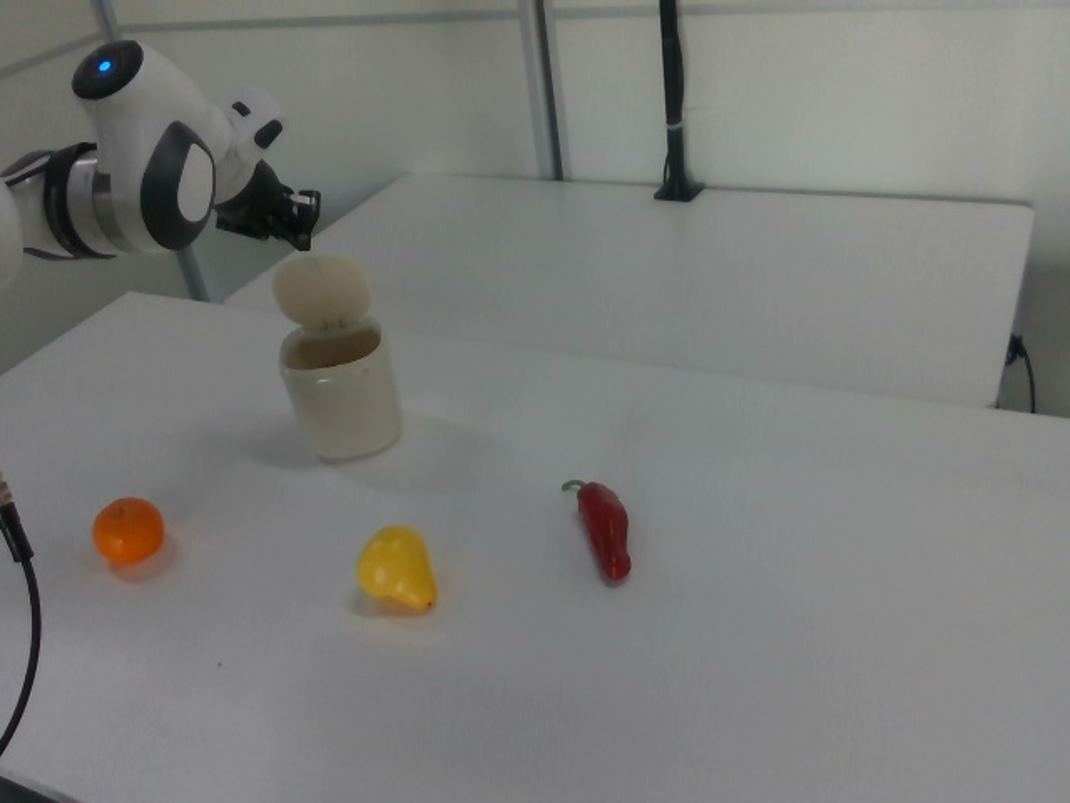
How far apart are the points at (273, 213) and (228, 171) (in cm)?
11.4
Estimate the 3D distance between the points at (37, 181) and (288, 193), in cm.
26.9
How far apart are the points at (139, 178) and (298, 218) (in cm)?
29.0
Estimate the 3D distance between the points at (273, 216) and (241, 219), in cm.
4.2
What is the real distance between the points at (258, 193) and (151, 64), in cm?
19.3
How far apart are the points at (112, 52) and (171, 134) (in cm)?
8.3
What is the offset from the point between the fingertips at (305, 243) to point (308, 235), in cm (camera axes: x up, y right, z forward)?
0.7, 0.8, -1.9
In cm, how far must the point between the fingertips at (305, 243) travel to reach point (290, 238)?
3.3
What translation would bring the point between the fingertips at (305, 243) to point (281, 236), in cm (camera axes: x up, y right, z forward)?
0.1, -1.7, -4.3
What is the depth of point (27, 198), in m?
0.896
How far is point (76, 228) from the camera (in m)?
0.905
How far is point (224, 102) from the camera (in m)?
1.022
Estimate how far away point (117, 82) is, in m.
0.870
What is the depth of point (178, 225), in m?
0.906
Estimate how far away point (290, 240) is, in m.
1.182
